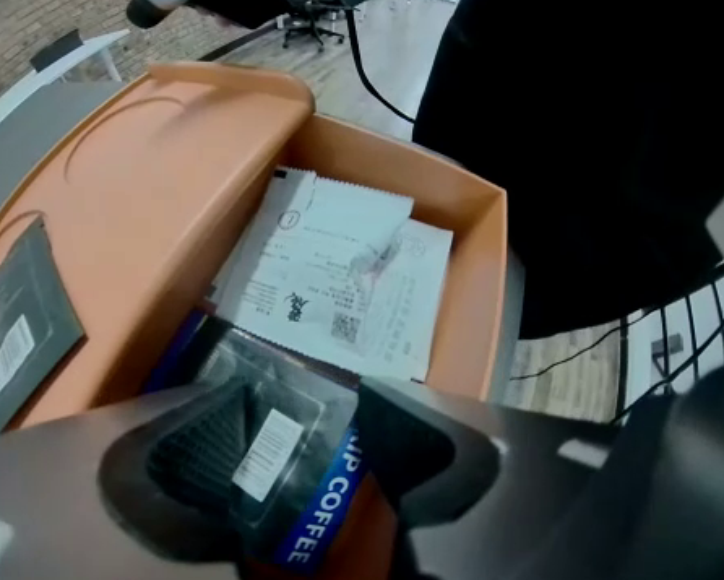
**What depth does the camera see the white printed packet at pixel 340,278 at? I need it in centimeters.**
11.2 cm

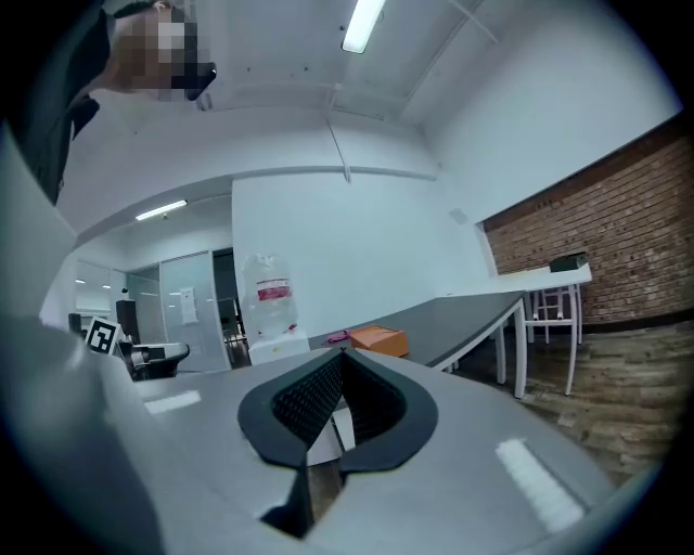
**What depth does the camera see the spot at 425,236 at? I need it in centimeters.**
141.7 cm

